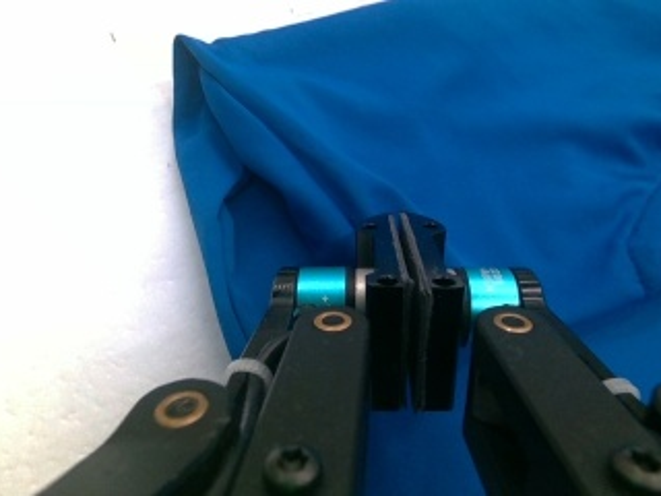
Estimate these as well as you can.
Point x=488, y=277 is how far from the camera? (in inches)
It's about 3.4 inches away.
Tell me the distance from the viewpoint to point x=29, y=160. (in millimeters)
130 millimeters from the camera.
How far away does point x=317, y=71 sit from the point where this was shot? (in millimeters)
Around 144 millimeters.
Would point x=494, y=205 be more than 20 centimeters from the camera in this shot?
nope
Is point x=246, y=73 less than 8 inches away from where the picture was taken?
yep
